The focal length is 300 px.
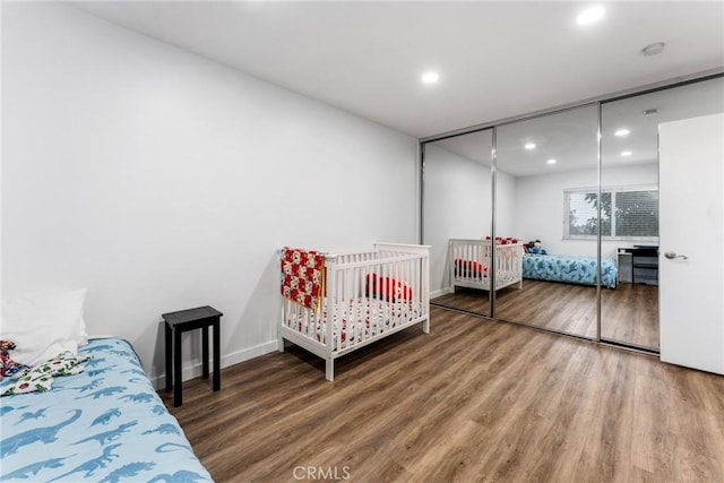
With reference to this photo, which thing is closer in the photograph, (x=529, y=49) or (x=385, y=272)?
(x=529, y=49)

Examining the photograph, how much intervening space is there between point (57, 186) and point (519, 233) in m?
4.49

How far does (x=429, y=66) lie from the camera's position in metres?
2.51

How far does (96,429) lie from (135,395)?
0.24 meters

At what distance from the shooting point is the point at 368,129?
3.77m

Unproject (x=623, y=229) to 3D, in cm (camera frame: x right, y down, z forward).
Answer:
(273, -13, 310)

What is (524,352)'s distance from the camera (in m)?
2.86

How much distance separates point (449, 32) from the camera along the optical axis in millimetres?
2066

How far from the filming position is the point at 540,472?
1474mm

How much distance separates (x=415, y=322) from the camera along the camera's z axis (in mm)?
3195

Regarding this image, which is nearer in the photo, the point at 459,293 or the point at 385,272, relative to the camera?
the point at 385,272

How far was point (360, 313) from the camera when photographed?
2.75 m

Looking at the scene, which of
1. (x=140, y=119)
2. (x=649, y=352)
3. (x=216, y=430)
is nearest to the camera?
(x=216, y=430)

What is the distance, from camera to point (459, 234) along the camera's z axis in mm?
4668

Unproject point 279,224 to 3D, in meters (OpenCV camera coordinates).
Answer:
(-0.80, -0.16, 2.88)

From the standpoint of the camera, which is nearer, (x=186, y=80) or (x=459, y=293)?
(x=186, y=80)

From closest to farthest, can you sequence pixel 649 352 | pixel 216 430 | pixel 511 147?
pixel 216 430 < pixel 649 352 < pixel 511 147

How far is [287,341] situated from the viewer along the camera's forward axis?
2.96m

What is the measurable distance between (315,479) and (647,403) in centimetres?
226

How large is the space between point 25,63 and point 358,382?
2.94 metres

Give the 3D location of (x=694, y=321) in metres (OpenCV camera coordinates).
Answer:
(2.82, 0.68, 2.52)

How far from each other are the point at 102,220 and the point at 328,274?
5.14 ft

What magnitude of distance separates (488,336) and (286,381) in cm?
219
